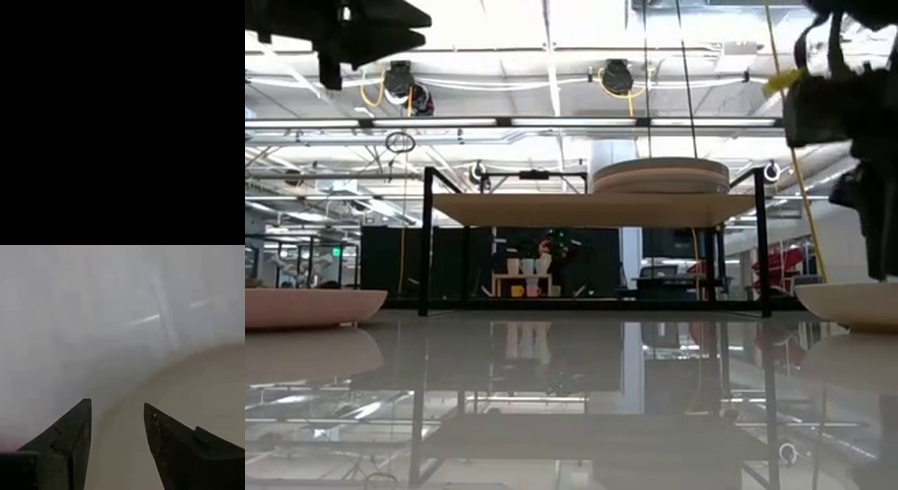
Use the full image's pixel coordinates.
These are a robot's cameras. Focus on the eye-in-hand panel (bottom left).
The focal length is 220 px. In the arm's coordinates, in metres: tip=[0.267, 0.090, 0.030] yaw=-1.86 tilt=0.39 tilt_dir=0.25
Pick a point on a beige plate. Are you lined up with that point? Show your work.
Beige plate: pixel (215, 401)
Where the gripper would land: (120, 395)
Offset right in the picture ≈ 0.059 m
Offset up in the picture ≈ -0.002 m
Picture right, in the arm's axes = (cos(yaw), sin(yaw)) = (cos(-1.86), sin(-1.86)) = (-0.285, -0.958)
Picture up, in the arm's axes = (-sin(yaw), cos(yaw)) = (0.958, -0.285)
Move = offset right × picture right + offset up × picture up = 0.059 × (-0.285, -0.958) + (-0.002) × (0.958, -0.285) = (-0.019, -0.056) m
Target = tip + move = (0.267, 0.090) + (-0.019, -0.056) = (0.248, 0.034) m
Length of the move = √((-0.019)² + (-0.056)²) = 0.059 m
Lined up (within 0.02 m)? 0.059 ≥ 0.02, so no
